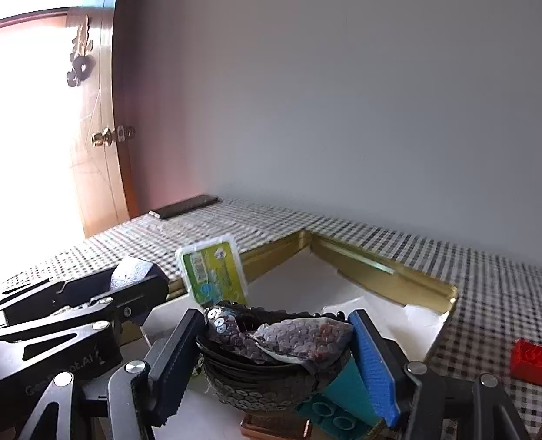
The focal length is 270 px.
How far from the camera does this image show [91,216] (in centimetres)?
112.3

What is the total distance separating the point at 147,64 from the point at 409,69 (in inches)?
31.97

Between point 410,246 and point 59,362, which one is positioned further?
point 410,246

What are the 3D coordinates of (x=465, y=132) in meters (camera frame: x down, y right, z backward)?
(-0.145, 0.303, -0.321)

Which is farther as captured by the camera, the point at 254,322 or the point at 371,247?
the point at 371,247

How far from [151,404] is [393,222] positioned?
0.466 m

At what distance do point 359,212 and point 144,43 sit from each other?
2.987 feet

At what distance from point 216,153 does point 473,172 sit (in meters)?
0.574

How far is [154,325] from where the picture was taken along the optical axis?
0.524 feet

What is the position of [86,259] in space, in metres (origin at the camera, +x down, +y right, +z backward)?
(0.061, -0.320, -0.379)

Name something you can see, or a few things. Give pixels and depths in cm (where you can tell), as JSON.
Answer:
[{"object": "red brick", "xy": [537, 362]}, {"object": "teal brick", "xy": [332, 414], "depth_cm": 11.3}, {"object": "dark sequined accessory", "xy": [293, 340], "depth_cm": 9.6}]

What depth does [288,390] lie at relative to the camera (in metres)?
0.087

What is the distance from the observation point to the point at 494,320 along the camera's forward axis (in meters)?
0.198

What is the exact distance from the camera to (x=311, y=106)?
0.475 metres

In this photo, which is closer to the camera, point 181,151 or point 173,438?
point 173,438

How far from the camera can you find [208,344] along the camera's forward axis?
0.316 feet

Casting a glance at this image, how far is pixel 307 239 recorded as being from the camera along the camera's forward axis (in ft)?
1.023

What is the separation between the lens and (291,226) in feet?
1.523
